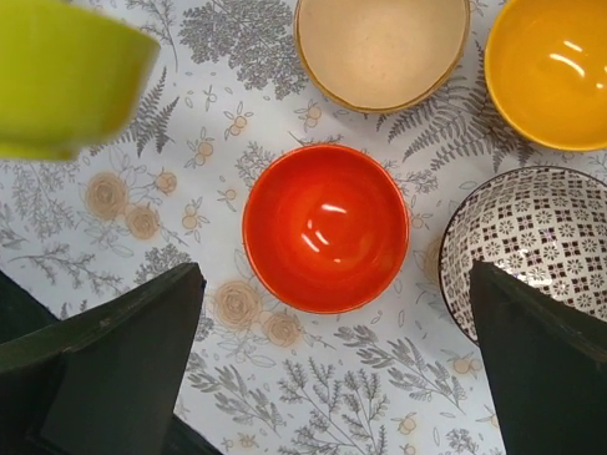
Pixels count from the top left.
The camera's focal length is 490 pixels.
How far is the point at (481,242) to the point at (454,91) in m? Number only.
Answer:
0.114
How far is the point at (549,50) to the point at (415,276) in m? Number only.
Answer:
0.181
How far is the point at (519,377) to the point at (259,197) in m? Number only.
Answer:
0.246
For my depth test, please say which of the point at (95,34) and the point at (481,242) is the farther object.
Answer:
point at (481,242)
the point at (519,377) further than 0.23 meters from cam
True or false?
Answer:
false
